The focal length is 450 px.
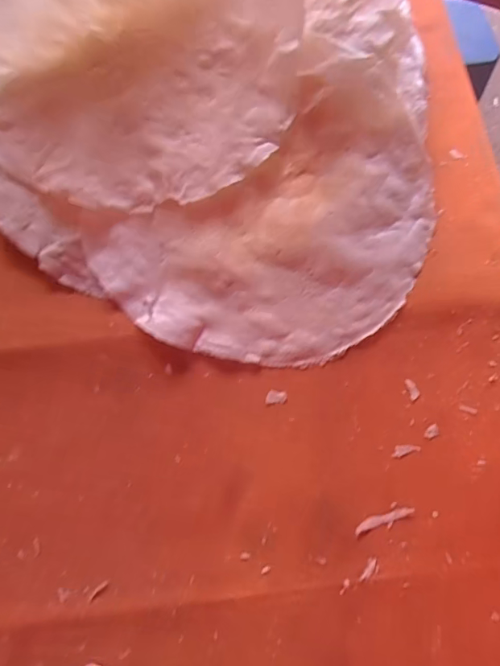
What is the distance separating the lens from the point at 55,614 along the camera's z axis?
39.2 cm

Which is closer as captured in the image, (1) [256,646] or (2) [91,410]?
(1) [256,646]

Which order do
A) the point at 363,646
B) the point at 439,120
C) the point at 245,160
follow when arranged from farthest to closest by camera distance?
the point at 439,120 → the point at 245,160 → the point at 363,646

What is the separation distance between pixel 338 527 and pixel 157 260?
29.9 cm

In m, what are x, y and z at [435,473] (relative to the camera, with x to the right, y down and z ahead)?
(0.172, 0.128, 0.410)

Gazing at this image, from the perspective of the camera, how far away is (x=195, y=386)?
17.00 inches

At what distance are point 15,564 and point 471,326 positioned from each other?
461 millimetres

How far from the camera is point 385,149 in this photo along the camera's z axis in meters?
0.463

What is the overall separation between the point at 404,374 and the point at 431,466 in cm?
8.6

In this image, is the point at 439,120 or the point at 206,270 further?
the point at 439,120

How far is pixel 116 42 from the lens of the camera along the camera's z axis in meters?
0.484

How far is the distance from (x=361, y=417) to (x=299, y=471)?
0.076 meters

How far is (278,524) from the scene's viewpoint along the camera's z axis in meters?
0.404

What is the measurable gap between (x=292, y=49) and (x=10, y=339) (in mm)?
401

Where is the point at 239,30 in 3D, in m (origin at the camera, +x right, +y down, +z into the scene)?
(-0.010, -0.321, 0.462)

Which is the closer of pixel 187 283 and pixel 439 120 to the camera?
pixel 187 283

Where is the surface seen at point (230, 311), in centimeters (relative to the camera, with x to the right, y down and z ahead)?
(-1.7, -2.2, 44.3)

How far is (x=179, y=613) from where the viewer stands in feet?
1.278

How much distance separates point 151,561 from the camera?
15.73 inches

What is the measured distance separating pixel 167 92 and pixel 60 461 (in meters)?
0.370

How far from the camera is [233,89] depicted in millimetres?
457

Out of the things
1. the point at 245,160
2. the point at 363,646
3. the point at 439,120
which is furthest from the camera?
the point at 439,120

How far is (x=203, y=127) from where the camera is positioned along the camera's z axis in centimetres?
45.3
